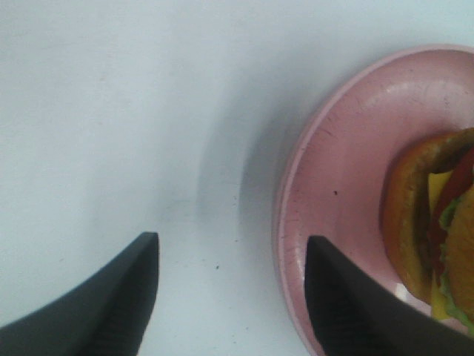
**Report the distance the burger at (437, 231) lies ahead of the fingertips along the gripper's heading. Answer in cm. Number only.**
5.1

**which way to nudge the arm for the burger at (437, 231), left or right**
right

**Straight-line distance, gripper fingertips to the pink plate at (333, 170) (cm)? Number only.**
10.0

